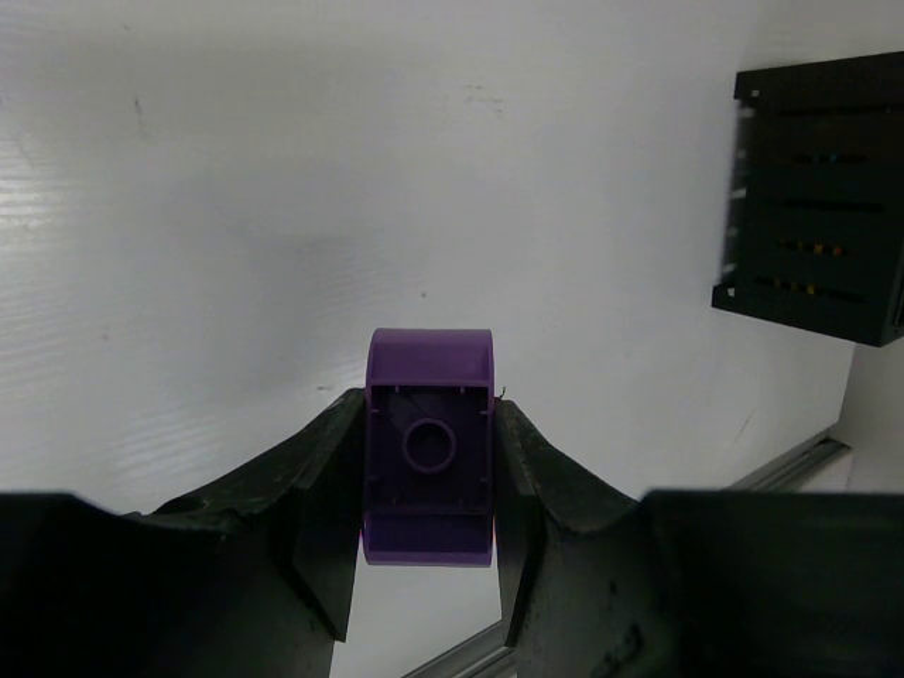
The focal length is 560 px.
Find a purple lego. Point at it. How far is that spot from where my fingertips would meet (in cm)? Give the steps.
Where the fingertips would meet: at (429, 406), depth ≈ 14.9 cm
Purple lego: at (428, 488), depth ≈ 13.5 cm
Forward = object depth - fingertip depth = 13.5 - 14.9 = -1.4 cm
Right of the fingertips ≈ 0.0 cm
Down from the fingertips ≈ 1.8 cm
Total distance = √(forward² + right² + down²) = √((-1.4)² + 0.0² + 1.8²) = 2.3 cm
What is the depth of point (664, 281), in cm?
43.9
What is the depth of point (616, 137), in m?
0.37
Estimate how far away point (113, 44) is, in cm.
21.4
